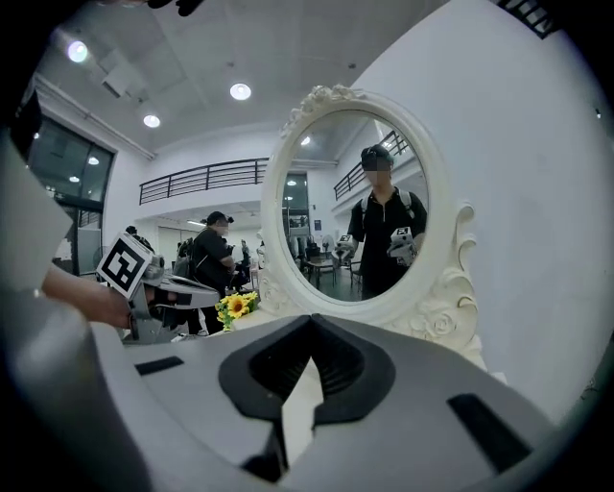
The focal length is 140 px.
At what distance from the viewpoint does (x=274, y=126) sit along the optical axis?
3.874m

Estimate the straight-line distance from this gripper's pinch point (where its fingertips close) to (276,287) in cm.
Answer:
41.1

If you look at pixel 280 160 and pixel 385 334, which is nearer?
pixel 385 334

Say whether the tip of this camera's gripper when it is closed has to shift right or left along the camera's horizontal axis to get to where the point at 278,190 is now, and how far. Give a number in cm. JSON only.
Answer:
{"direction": "left", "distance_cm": 11.1}

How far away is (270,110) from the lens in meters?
3.368

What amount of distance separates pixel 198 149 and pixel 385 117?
5.623 meters

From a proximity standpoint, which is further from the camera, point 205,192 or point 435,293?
point 205,192

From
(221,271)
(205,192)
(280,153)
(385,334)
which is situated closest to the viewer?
(385,334)

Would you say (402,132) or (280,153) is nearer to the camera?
(402,132)

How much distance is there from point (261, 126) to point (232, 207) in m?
2.783

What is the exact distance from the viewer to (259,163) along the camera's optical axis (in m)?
3.807

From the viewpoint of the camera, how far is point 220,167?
3.610 m

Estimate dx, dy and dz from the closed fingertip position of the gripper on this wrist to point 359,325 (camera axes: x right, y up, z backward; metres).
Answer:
(0.039, 0.000, 0.021)

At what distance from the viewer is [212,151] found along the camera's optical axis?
3.536 meters

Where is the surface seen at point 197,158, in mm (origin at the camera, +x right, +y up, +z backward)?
(-3538, 2699, -3451)

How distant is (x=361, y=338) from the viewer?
2.65 inches

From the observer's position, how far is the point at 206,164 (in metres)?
3.515

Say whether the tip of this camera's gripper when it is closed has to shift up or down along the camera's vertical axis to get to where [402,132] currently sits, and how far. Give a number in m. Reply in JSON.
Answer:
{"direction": "up", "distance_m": 0.313}

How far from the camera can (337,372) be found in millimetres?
71

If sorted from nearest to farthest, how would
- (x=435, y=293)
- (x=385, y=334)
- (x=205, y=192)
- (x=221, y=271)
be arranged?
(x=385, y=334)
(x=435, y=293)
(x=221, y=271)
(x=205, y=192)

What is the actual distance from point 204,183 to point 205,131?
6.005ft

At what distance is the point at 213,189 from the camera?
357.4cm

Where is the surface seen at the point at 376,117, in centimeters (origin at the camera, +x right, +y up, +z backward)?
(17.8, 34.2, -29.8)

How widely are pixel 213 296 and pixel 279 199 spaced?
1.334 feet

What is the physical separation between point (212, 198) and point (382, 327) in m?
4.652

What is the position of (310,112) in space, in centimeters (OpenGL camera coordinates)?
(-0.1, 42.2, -37.2)

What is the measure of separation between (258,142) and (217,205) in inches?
89.74
